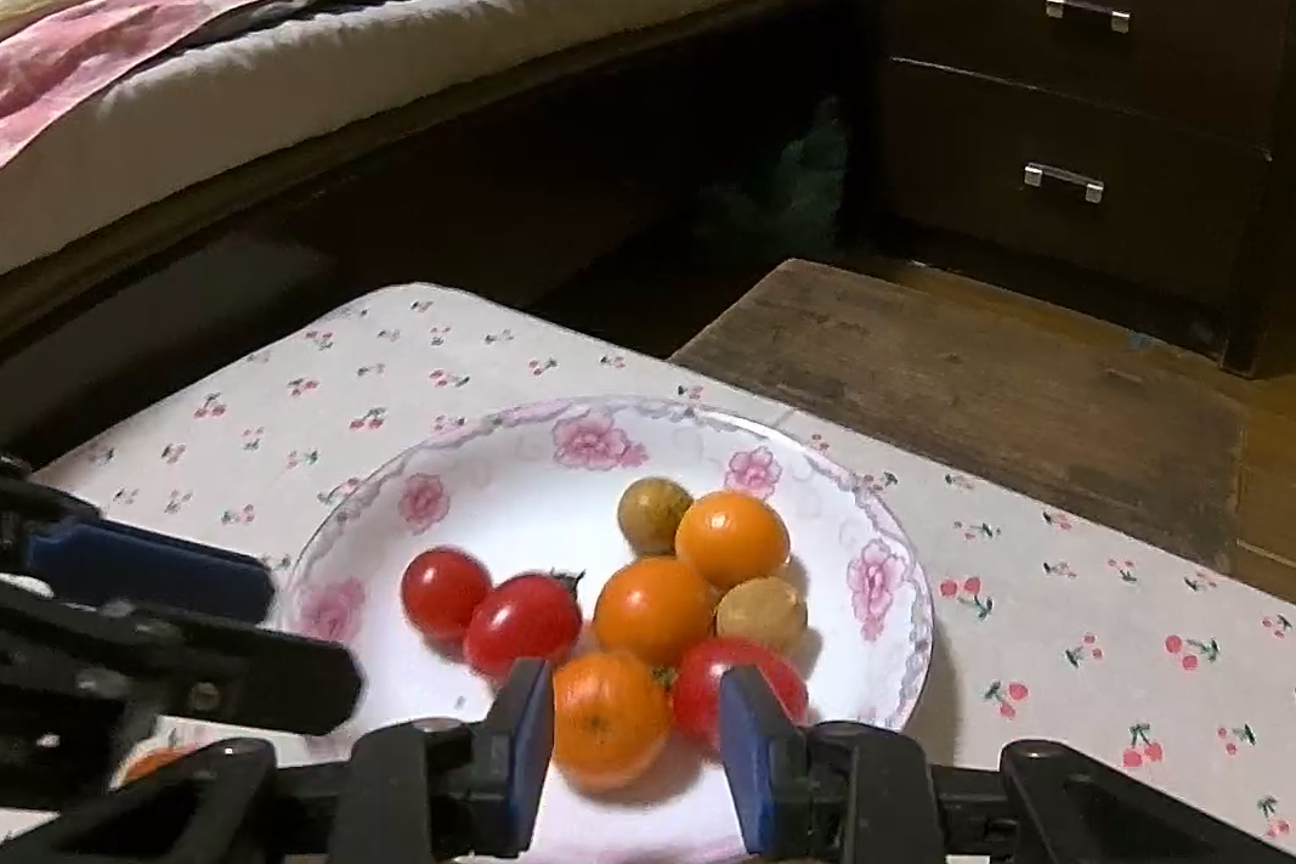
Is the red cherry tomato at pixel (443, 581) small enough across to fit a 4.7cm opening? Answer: Yes.
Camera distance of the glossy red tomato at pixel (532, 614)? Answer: 24.5cm.
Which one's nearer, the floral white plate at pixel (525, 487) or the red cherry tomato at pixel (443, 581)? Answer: The red cherry tomato.
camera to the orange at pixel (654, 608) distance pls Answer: 24.1cm.
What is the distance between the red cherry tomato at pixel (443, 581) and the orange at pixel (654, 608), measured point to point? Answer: 6.2cm.
